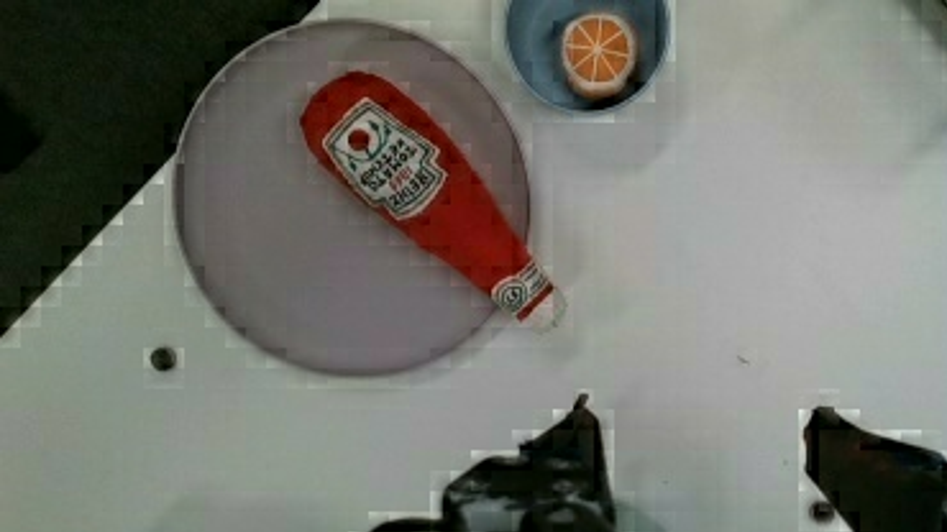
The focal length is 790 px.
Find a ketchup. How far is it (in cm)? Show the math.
Position in the image: (423, 193)
Opposite edges: (320, 90), (563, 309)
Size in the image = √((563 - 320)² + (309 - 90)²) = 327 px
Actual size ≈ 21.4 cm
Distance from the camera = focal length × actual size / size in the image = 790 × 21.4 / 327 = 51.7 cm
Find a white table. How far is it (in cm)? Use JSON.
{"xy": [769, 257], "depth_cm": 56.1}
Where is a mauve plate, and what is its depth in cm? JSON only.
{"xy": [280, 280], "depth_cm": 53.1}
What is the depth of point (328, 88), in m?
0.512
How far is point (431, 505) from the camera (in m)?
0.554
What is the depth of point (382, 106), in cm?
50.6
